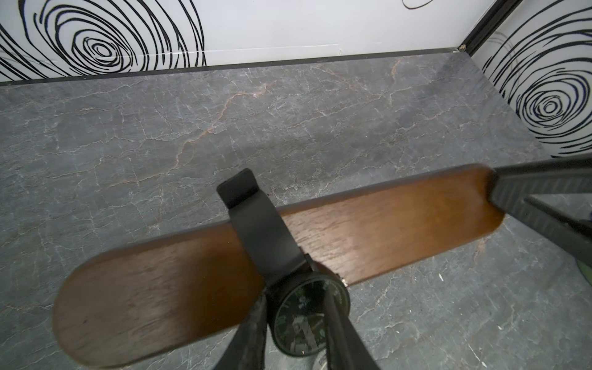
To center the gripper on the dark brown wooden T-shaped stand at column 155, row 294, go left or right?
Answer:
left
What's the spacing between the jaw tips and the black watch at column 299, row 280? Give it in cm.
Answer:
1.9
